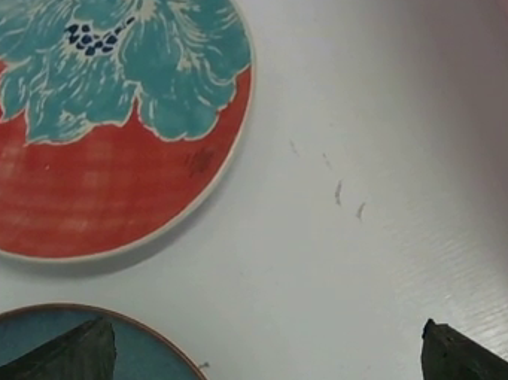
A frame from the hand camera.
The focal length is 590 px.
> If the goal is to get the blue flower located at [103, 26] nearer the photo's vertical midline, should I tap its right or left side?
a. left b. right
a
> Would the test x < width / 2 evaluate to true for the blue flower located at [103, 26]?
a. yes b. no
a
